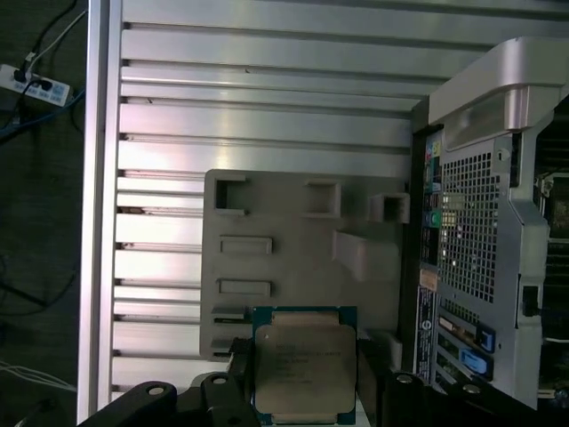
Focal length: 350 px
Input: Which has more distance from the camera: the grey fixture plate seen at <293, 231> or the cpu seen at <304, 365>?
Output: It's the grey fixture plate.
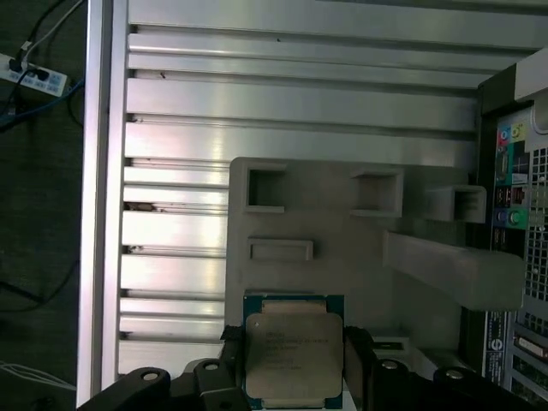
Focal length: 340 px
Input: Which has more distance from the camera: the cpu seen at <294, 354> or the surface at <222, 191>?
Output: It's the surface at <222, 191>.
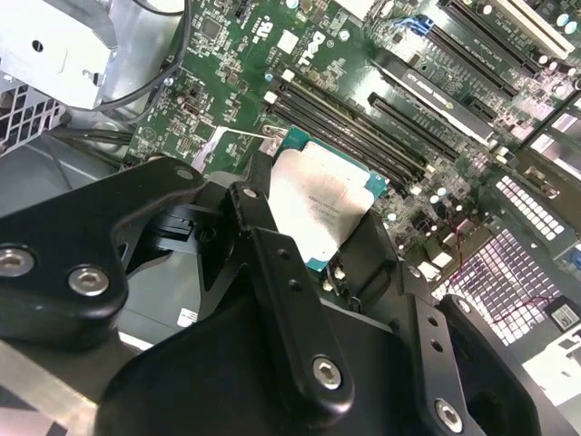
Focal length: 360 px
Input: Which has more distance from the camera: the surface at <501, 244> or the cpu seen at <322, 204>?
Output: It's the surface at <501, 244>.
